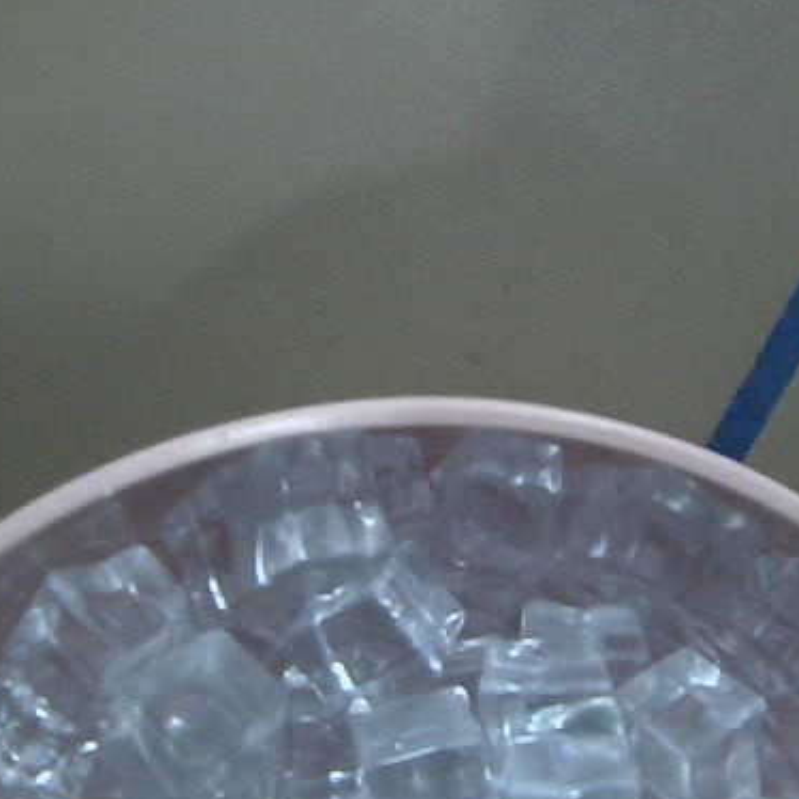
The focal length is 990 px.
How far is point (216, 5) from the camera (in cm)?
21.4
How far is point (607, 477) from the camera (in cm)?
17.0
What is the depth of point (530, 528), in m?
0.17
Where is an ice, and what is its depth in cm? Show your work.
Position in the image: (421, 742)
Edges: (361, 775), (484, 763)
Size in pixels = √((484 - 361)² + (775 - 763)²) = 124 px
Physical size ≈ 2.2 cm
Distance = focal length · physical size / size in pixels = 990 · 2.2 / 124 = 17.6 cm
